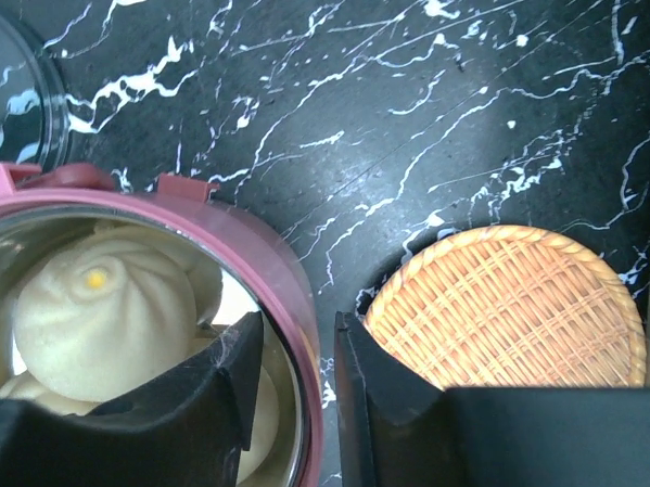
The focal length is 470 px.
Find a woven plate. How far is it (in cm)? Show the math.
Pixel: (502, 309)
Edges: (370, 308), (635, 305)
Size in pixels = √((635 - 370)² + (308 - 305)²) = 265 px
True size ≈ 15.7 cm
Distance from the camera = focal length · true size / size in pixels = 470 · 15.7 / 265 = 27.8 cm
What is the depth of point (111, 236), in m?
0.159
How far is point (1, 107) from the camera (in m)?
0.278
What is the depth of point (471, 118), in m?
0.284
